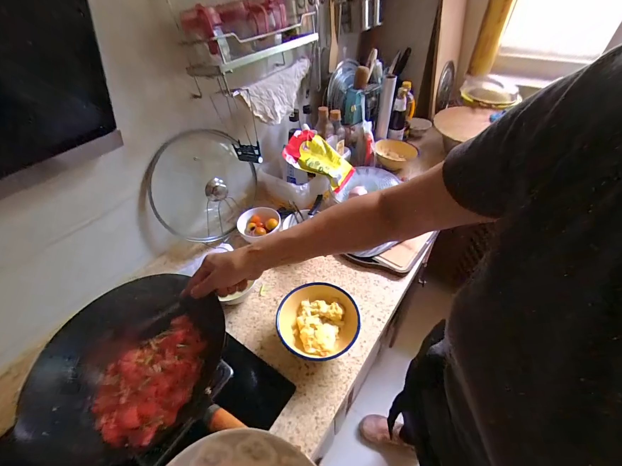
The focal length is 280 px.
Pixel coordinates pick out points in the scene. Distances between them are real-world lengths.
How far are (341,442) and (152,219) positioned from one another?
41.19 inches

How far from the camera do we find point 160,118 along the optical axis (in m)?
0.697

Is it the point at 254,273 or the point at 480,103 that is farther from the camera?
the point at 480,103

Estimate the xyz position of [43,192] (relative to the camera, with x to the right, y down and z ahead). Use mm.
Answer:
(-505, -76, 528)

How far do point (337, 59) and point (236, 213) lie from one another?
633 millimetres

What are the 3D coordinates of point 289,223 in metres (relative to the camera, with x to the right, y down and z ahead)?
(-0.061, -0.026, 0.809)

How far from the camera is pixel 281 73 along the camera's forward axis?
726 millimetres

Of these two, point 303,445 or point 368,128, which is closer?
point 303,445

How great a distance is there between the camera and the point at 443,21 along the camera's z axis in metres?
1.073

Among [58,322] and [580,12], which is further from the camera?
[580,12]

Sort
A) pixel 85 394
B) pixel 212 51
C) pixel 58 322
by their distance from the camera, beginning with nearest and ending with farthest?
pixel 85 394 < pixel 212 51 < pixel 58 322

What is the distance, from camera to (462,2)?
106.6cm

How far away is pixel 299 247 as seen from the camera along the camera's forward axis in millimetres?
436

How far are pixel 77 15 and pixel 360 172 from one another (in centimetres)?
75.4

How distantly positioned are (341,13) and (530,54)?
923 millimetres

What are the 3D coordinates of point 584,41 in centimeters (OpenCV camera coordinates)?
(117.3, -82.1, 120.2)

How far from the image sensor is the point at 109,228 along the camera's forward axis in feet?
2.134

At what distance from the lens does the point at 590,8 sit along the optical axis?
3.804 feet

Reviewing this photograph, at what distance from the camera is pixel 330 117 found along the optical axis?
0.906 m

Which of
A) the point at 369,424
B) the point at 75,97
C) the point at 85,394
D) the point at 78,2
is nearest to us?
the point at 78,2

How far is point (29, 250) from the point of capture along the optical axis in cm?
56.1

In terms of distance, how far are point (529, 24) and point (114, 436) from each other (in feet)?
6.120

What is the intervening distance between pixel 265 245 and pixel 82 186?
1.395 ft
